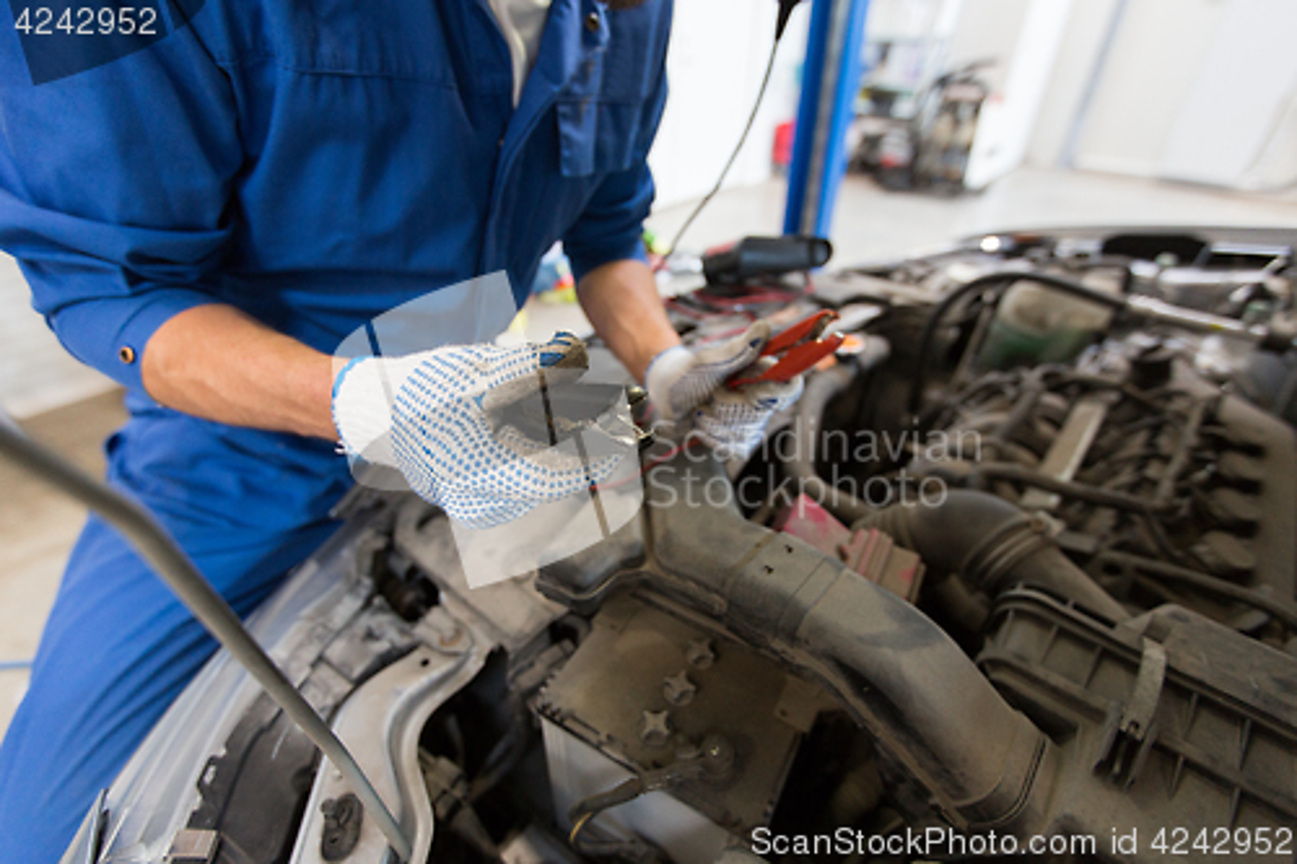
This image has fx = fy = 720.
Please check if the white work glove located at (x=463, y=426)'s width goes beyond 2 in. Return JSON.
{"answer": true}
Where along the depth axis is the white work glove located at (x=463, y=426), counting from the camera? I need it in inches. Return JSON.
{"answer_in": 17.2}
